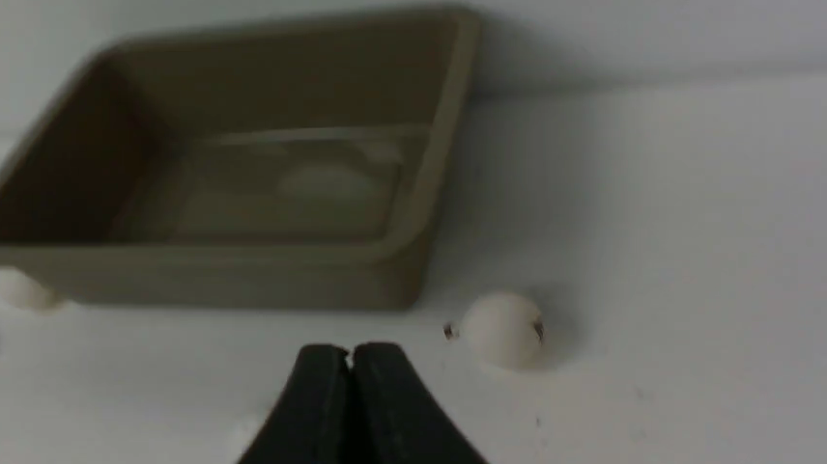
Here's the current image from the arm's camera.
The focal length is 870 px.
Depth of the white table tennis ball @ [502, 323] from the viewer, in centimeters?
44.5
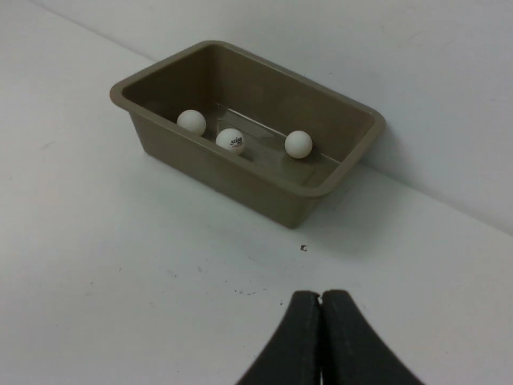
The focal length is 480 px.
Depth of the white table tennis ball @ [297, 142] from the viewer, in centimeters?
68.9
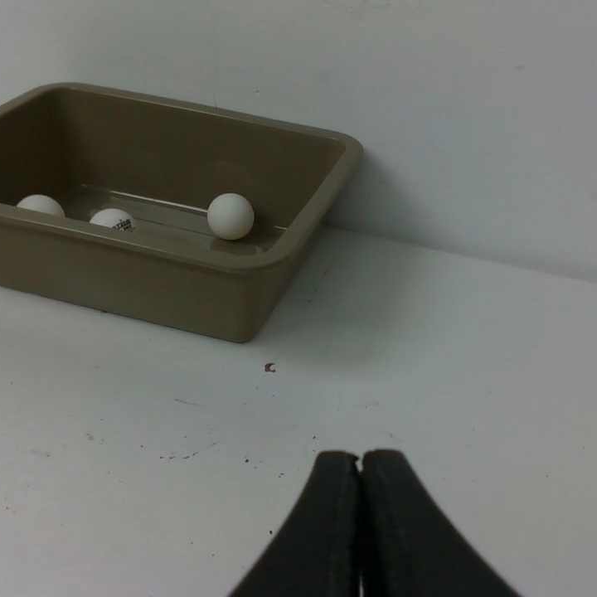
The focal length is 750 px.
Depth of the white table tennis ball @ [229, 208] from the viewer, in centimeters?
63.8
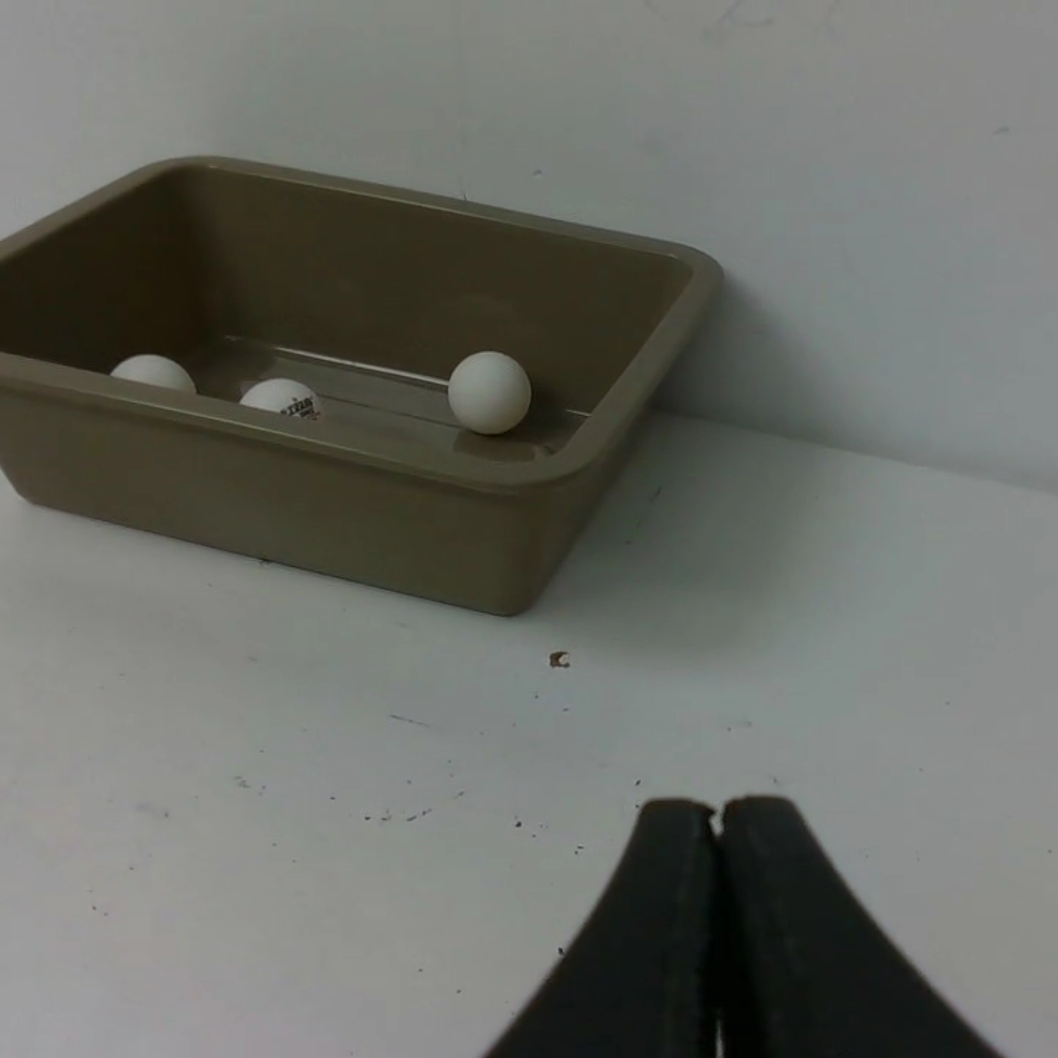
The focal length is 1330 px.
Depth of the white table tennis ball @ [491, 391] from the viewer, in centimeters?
64.0
